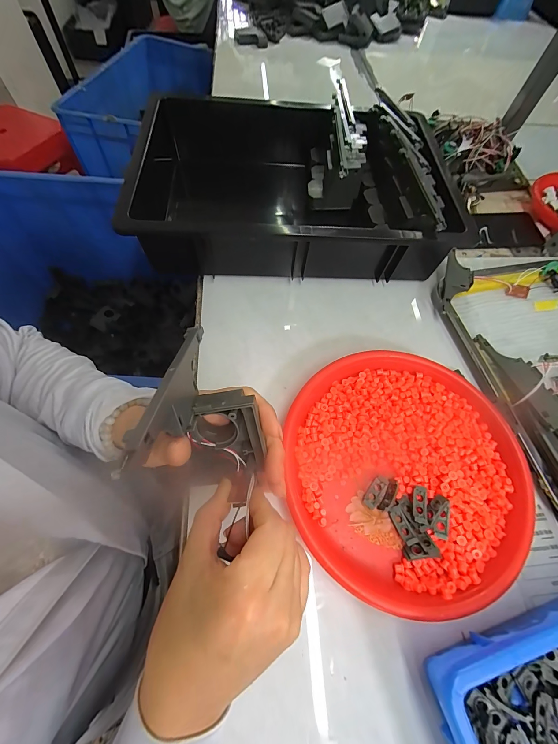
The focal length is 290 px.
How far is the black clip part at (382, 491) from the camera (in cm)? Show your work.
Edge pixels: (382, 476), (373, 509)
True size ≈ 3.6 cm
Size in pixels = √((382 − 373)² + (509 − 476)²) = 34 px
Distance = focal length × true size / size in pixels = 290 × 3.6 / 34 = 30.7 cm
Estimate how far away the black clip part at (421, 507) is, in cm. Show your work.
Edge pixels: (422, 486), (423, 530)
True size ≈ 4.4 cm
Size in pixels = √((423 − 422)² + (530 − 486)²) = 44 px
Distance = focal length × true size / size in pixels = 290 × 4.4 / 44 = 29.0 cm
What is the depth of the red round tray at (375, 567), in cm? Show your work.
Edge pixels: (407, 352), (407, 619)
True size ≈ 28.6 cm
Size in pixels = 619 − 352 = 267 px
Distance = focal length × true size / size in pixels = 290 × 28.6 / 267 = 31.1 cm
